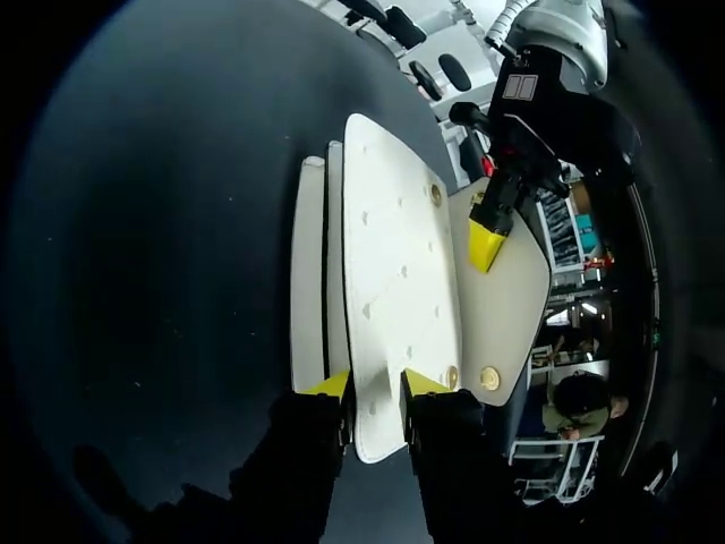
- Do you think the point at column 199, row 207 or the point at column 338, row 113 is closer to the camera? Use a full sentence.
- In the depth comparison of the point at column 199, row 207 and the point at column 338, row 113, the closer one is the point at column 199, row 207.
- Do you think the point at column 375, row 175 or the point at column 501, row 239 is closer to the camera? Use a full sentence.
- In the depth comparison of the point at column 375, row 175 and the point at column 501, row 239, the closer one is the point at column 375, row 175.
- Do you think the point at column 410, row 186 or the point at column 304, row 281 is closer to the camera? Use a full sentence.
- In the depth comparison of the point at column 410, row 186 and the point at column 304, row 281, the closer one is the point at column 304, row 281.
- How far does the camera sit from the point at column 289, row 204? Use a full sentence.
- The point at column 289, row 204 appears at a camera distance of 0.150 m.
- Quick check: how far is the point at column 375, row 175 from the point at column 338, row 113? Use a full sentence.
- From the point at column 375, row 175 to the point at column 338, row 113 it is 0.136 m.
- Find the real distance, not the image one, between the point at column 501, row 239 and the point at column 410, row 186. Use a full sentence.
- The vector from the point at column 501, row 239 to the point at column 410, row 186 has a length of 0.078 m.
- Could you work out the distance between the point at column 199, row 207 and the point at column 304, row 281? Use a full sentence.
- The actual distance between the point at column 199, row 207 and the point at column 304, row 281 is close to 0.077 m.
